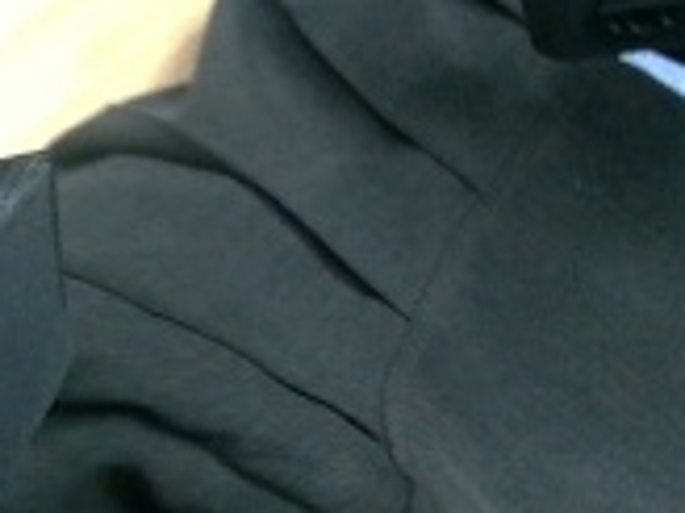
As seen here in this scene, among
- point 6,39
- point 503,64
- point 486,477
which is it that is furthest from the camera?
point 6,39

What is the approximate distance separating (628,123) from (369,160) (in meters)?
0.08

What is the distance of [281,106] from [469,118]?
5.3 centimetres

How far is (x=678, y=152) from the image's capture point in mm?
265

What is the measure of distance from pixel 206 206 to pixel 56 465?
0.224 feet

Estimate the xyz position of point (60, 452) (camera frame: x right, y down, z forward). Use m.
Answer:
(-0.057, 0.039, 0.185)

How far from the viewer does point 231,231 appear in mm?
216

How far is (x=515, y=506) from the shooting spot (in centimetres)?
20.4

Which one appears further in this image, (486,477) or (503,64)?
(503,64)

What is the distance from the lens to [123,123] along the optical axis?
242 millimetres

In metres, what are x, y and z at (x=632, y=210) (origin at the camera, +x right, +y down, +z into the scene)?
(0.081, -0.013, 0.256)

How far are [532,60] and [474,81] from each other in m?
0.02

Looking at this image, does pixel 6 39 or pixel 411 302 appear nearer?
pixel 411 302

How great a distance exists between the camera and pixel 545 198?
254 millimetres

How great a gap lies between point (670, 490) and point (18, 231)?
0.587 feet

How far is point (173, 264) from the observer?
204 millimetres

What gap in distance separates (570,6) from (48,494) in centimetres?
14.7

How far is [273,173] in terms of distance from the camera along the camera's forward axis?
0.23 meters

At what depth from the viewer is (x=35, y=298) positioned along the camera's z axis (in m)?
0.09

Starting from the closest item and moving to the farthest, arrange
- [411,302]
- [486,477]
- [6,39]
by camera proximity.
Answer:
[486,477]
[411,302]
[6,39]

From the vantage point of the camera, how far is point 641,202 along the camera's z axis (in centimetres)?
25.8

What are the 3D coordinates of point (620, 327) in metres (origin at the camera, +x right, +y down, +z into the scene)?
(0.072, 0.018, 0.240)

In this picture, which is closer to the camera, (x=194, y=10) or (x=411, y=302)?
(x=411, y=302)
